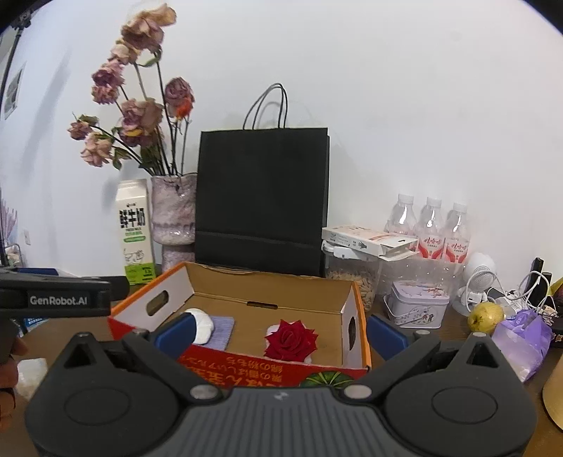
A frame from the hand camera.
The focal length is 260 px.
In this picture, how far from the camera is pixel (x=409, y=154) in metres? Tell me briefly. Estimated at 0.464 metres.
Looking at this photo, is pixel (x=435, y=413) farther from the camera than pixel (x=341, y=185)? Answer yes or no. no
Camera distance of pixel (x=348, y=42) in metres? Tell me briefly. About 0.415 metres from the camera.
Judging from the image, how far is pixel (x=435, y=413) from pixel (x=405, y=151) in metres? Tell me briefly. Around 0.534 metres.
